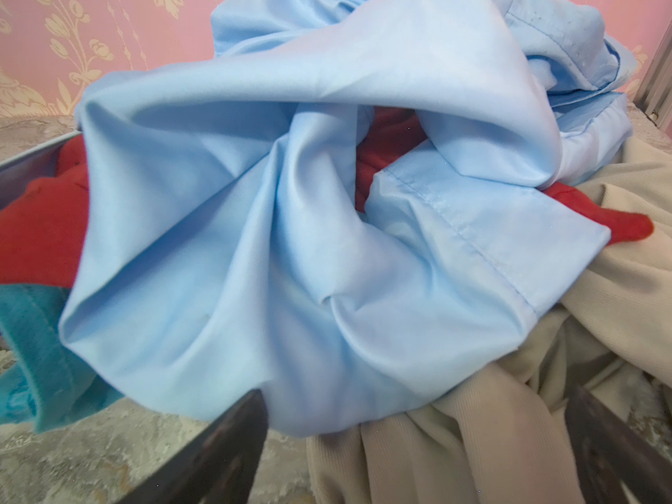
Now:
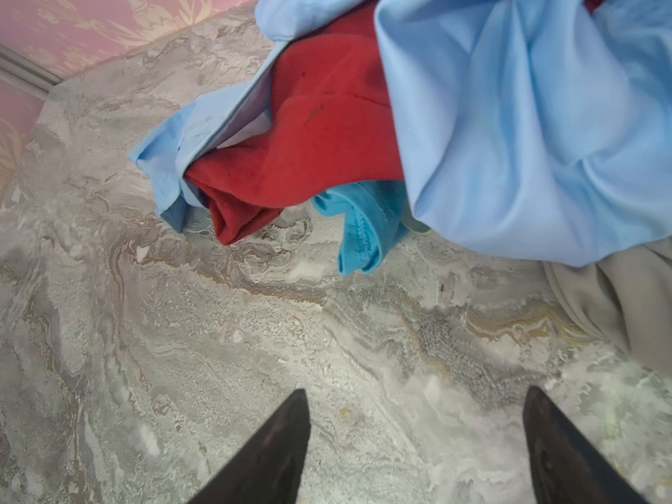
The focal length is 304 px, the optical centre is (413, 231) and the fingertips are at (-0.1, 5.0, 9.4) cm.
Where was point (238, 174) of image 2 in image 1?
out of view
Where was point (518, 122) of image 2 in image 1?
[237, 247]
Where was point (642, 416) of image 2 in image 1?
out of view
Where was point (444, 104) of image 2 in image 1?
[155, 211]
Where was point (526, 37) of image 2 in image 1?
[281, 172]
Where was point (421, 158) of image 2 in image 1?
[99, 265]
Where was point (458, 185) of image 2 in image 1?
[154, 307]
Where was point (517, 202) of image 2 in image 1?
[201, 336]
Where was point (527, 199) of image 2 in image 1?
[216, 334]
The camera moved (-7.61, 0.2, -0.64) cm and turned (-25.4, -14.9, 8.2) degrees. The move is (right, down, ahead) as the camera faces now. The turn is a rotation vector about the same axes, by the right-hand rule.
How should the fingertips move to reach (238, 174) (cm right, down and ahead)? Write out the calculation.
In image 1: out of view, so can't triangulate
Depth by eye ~ 19.7 cm
Right of the camera ~ -11.4 cm
Down from the camera ~ -3.4 cm
Offset = (right, down, depth) - fingertips = (-11.4, -3.4, 19.7) - (-0.1, 5.0, 9.4) = (-11.3, -8.4, 10.3) cm
Between the fingers? no
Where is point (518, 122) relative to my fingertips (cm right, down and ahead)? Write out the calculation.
In image 1: (237, 247)
Lens distortion: small
Corrected for the turn = (237, 247) rotated by (25.4, 14.9, -8.2) degrees = (319, 131)
Disparity in x = 319 - 518 = -199 px
Pixels from centre = 319 - 413 = -94 px
Depth = (focal length * move right - pixels from centre * move ahead) / disparity = (304 * (-7.61) - (-94) * (-0.64)) / (-199) = (-2313.44 - 60.16) / (-199) = -2373.6 / (-199) = 11.9 cm
Right of the camera ~ 4.1 cm
Down from the camera ~ -4.0 cm
Offset = (right, down, depth) - fingertips = (4.1, -4.0, 11.9) - (-0.1, 5.0, 9.4) = (4.2, -9.0, 2.5) cm
Between the fingers? no
